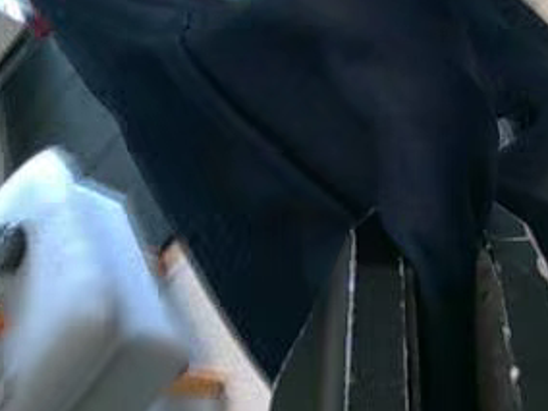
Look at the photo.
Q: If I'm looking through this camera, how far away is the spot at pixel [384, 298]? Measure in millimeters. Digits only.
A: 77
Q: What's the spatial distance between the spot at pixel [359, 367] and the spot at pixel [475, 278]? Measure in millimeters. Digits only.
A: 18
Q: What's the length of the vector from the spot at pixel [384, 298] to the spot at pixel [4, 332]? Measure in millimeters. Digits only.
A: 1223
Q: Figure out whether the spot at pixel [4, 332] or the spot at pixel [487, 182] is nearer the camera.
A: spot at pixel [487, 182]
